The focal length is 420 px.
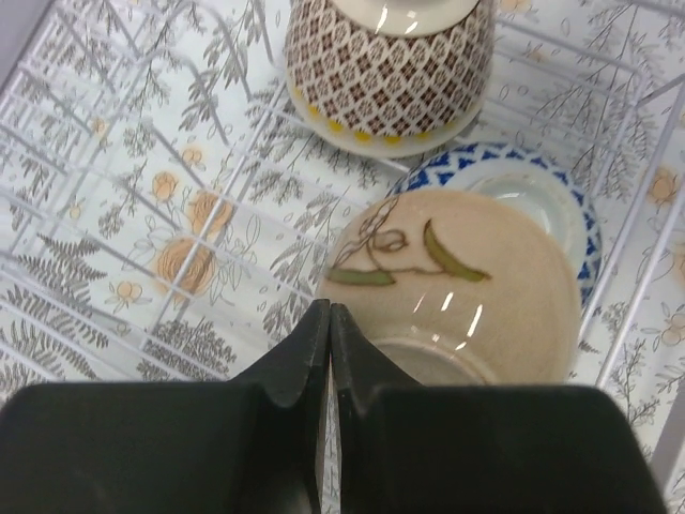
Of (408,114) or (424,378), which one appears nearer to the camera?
(424,378)

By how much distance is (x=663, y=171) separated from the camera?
243mm

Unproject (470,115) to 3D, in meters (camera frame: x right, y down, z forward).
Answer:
(0.076, -0.081, 0.232)

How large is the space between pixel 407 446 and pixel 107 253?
292 millimetres

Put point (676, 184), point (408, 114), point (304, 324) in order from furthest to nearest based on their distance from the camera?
point (676, 184)
point (408, 114)
point (304, 324)

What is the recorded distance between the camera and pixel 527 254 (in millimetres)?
147

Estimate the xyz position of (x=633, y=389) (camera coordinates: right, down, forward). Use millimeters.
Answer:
(165, 71, 228)

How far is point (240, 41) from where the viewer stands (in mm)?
287

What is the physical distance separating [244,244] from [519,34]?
0.723 feet

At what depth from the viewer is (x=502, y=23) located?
26.7 cm

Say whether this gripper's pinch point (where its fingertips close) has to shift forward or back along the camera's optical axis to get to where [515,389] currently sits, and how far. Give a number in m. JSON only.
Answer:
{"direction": "back", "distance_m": 0.115}

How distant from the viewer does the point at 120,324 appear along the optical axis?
26.9 centimetres

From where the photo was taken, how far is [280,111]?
10.85 inches

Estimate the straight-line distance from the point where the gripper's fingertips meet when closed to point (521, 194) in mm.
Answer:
93

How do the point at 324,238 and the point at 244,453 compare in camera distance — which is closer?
the point at 244,453

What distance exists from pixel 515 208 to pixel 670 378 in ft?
0.49

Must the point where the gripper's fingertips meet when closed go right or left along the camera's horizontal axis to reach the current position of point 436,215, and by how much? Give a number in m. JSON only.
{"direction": "right", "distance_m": 0.039}

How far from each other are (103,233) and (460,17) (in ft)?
0.81

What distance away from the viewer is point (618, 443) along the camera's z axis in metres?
0.03

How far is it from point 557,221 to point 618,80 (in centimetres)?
15.0

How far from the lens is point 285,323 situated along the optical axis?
256 mm

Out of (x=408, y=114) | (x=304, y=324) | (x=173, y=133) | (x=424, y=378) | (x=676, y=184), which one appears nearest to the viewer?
(x=304, y=324)

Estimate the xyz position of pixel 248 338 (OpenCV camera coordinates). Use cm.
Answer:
(-5.2, 4.8, 25.7)

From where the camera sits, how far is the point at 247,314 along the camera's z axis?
260 mm

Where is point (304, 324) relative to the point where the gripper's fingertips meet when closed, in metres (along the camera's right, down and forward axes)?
(-0.007, 0.000, -0.032)

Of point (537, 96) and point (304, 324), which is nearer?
point (304, 324)

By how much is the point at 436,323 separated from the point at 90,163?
267 millimetres
